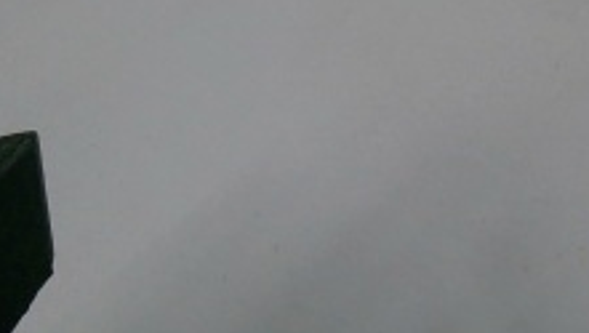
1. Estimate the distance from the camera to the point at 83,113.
Approx. 0.219 m.
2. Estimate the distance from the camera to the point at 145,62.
Approx. 0.226 m.
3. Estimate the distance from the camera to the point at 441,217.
Approx. 0.168 m.
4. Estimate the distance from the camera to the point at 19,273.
Approx. 0.080 m.
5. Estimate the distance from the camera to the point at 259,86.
Approx. 0.208 m.
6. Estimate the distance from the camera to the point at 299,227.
Approx. 0.175 m.
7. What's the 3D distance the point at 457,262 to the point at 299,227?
Approx. 0.046 m.
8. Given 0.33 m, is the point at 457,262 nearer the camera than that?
Yep.
